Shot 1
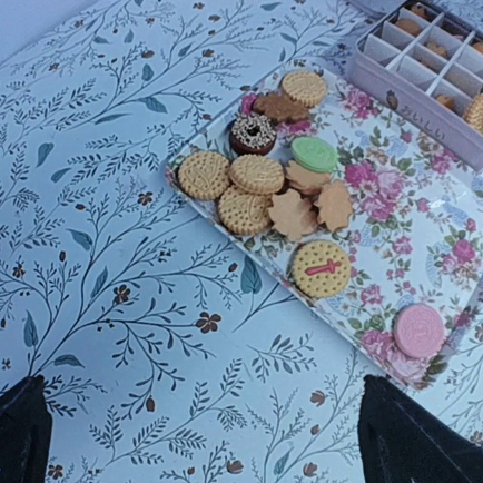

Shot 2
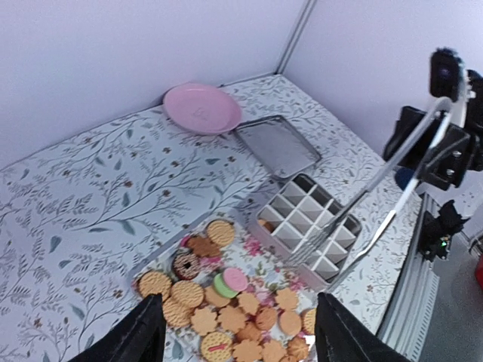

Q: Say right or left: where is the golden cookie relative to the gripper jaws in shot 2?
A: Left
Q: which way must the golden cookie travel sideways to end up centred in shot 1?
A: Left
